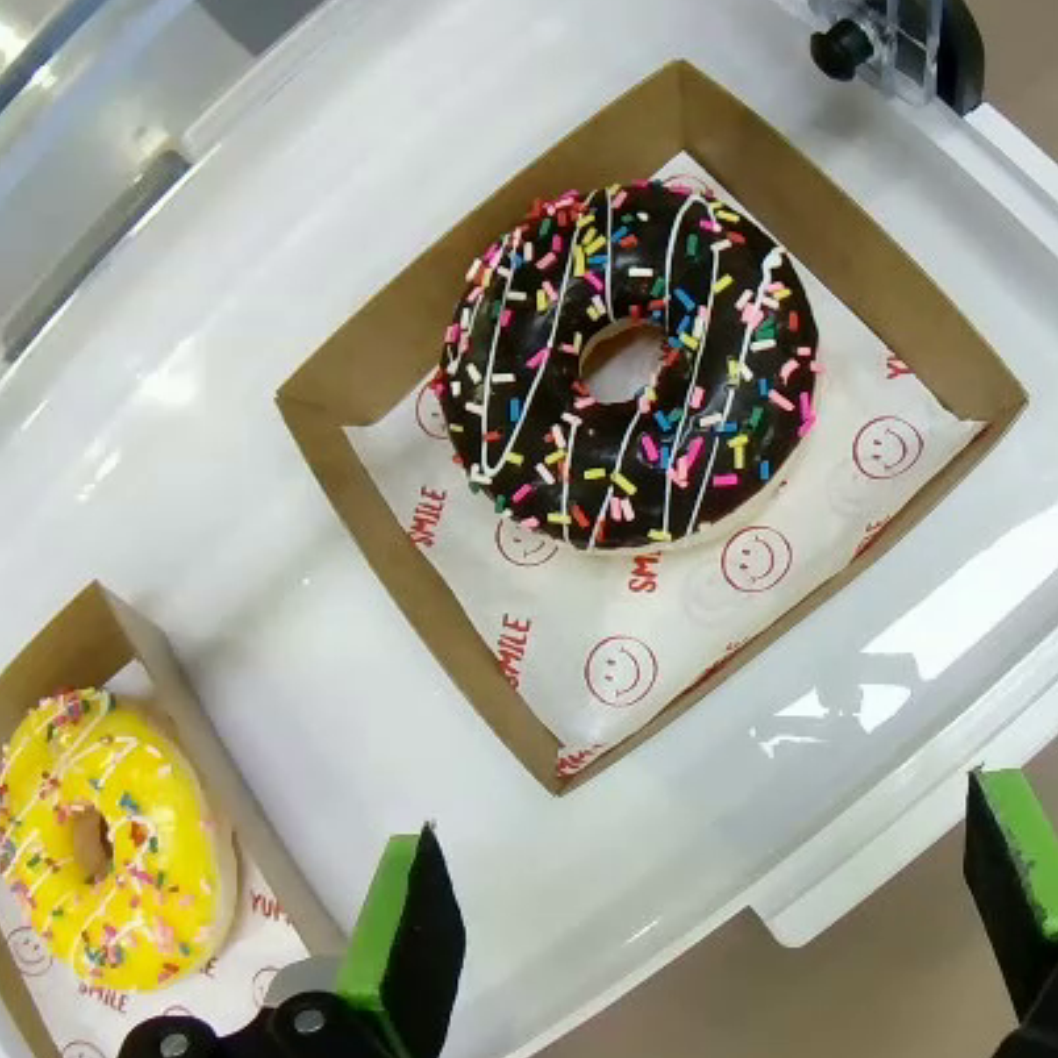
> How much is the width of the sprinkled chocolate donut @ (638, 472)? I need it in millimetres. Leave out the unit.
88
> Find the distance between the shallow brown cardboard box @ (677, 109) and the camera. I need it in millimetres. Leave out the unit.
240
